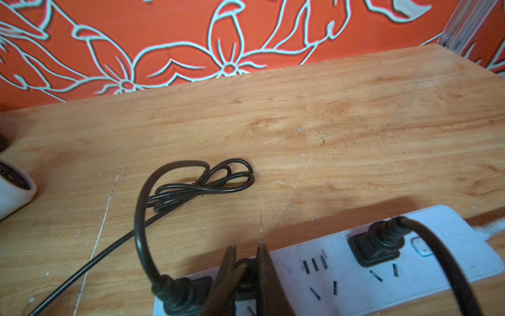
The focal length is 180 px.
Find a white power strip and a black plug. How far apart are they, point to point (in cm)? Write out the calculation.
White power strip: pixel (328, 285), depth ≈ 11.6 cm
Black plug: pixel (376, 246), depth ≈ 11.0 cm
Gap in the image plane ≈ 3.8 cm
Depth gap = 11.6 - 11.0 = 0.6 cm
Total distance = √(gap in the image plane² + depth gap²) = √(3.8² + 0.6²) = 3.8 cm
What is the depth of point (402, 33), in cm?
37.8
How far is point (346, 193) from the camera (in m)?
0.182
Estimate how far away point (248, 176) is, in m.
0.200
